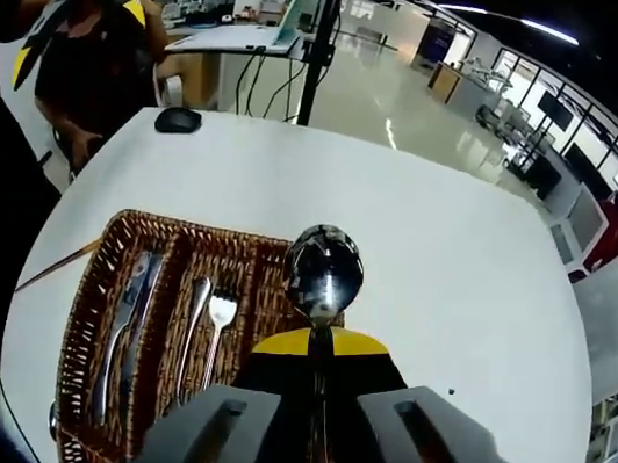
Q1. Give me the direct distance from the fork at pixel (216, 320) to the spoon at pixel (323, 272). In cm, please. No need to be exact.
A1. 14

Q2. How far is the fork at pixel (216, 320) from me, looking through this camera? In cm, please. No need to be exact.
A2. 21

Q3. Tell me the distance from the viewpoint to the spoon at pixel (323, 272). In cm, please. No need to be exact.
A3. 14

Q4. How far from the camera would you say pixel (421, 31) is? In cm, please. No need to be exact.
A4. 422

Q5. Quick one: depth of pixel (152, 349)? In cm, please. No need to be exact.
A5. 17

